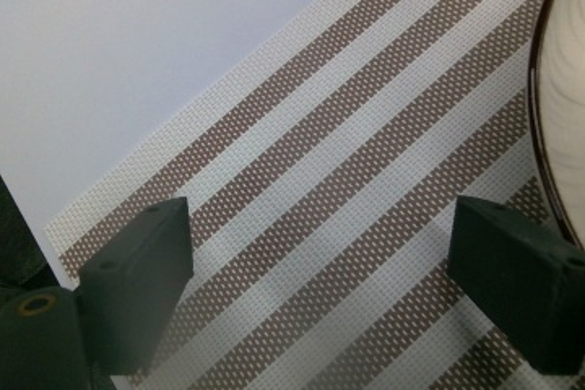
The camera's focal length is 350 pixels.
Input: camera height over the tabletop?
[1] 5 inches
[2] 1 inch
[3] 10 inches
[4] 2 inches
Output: 1
